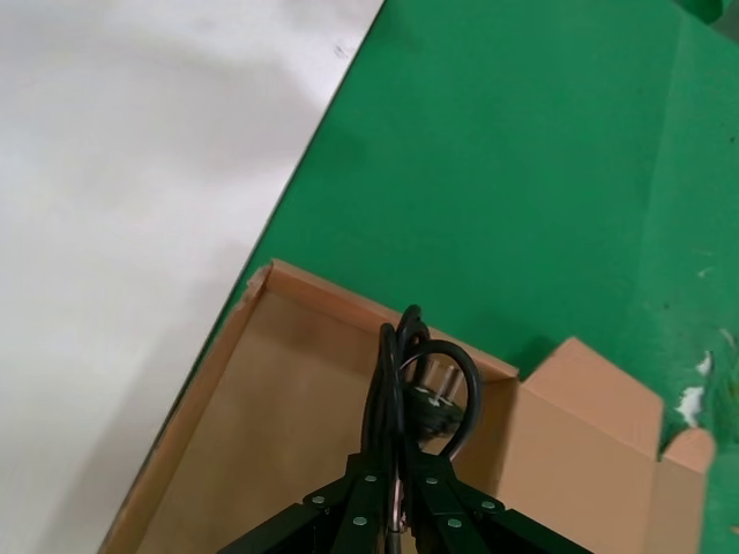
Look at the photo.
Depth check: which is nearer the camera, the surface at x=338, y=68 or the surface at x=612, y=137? the surface at x=338, y=68
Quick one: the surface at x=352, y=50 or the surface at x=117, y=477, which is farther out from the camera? the surface at x=352, y=50
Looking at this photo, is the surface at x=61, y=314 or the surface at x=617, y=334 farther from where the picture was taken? the surface at x=617, y=334
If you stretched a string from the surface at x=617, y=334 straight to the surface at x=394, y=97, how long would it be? approximately 27.4 cm
